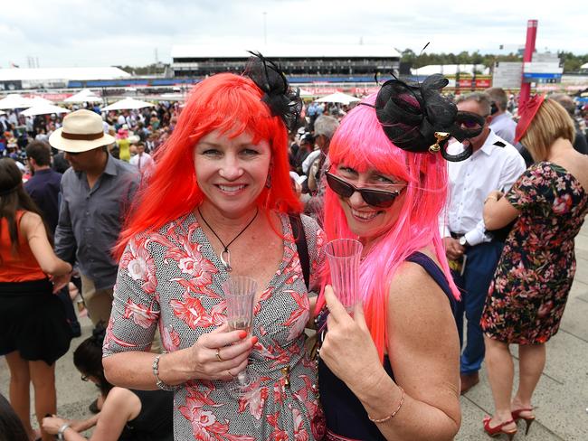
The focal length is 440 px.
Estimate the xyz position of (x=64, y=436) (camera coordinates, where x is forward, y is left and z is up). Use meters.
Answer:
(2.58, 1.35, -1.27)

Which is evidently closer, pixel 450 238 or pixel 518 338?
pixel 518 338

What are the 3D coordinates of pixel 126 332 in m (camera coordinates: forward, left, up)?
(1.44, 0.55, -0.37)

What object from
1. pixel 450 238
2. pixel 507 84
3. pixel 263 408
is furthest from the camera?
pixel 507 84

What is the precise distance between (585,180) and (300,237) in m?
1.83

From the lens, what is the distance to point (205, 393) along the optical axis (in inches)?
57.6

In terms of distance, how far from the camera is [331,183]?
1.47 meters

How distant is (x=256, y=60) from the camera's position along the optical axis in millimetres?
1577

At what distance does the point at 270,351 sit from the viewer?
57.9 inches

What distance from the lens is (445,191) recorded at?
1403 millimetres

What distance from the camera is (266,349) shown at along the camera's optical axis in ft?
4.80

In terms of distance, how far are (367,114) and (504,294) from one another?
73.9 inches

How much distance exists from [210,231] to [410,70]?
3.89 feet

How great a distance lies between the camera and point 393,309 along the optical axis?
121 centimetres

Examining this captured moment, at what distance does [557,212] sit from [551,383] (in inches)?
67.2

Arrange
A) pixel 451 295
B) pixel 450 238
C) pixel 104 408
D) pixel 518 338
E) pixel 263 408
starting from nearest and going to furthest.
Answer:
pixel 451 295 → pixel 263 408 → pixel 104 408 → pixel 518 338 → pixel 450 238

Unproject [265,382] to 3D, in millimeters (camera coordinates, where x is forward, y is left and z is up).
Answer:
(1473, 96, -548)

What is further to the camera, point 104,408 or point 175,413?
point 104,408

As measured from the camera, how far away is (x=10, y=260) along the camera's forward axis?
9.28ft

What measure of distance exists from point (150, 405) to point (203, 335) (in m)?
1.45

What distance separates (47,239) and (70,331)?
0.69m

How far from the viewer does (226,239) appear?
5.24 ft
